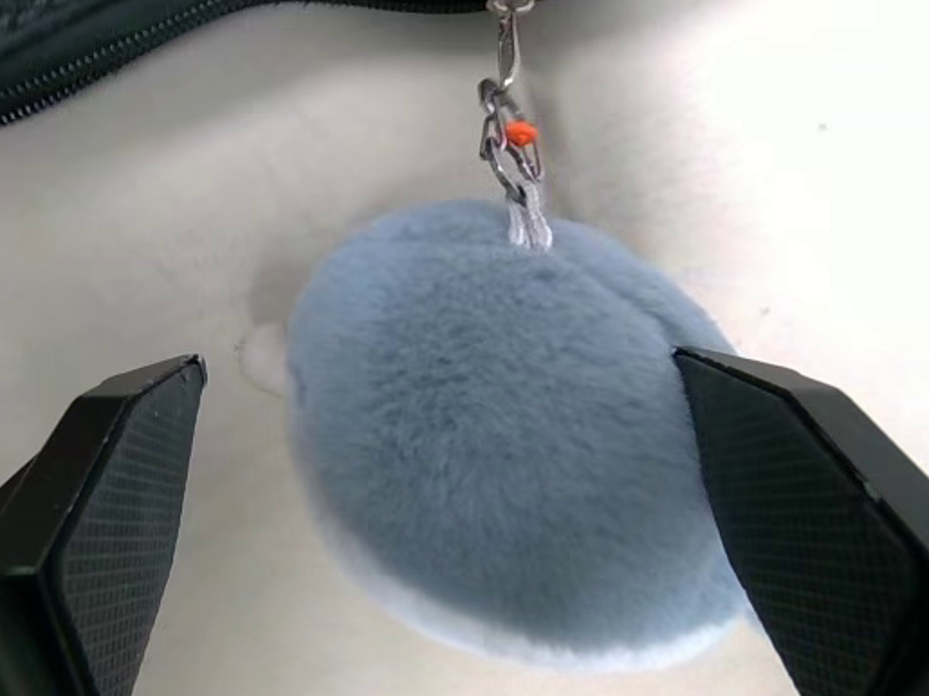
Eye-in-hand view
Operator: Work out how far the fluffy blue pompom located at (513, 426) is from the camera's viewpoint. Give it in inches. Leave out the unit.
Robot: 3.7
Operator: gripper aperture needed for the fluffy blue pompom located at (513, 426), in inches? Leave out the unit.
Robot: 2.2
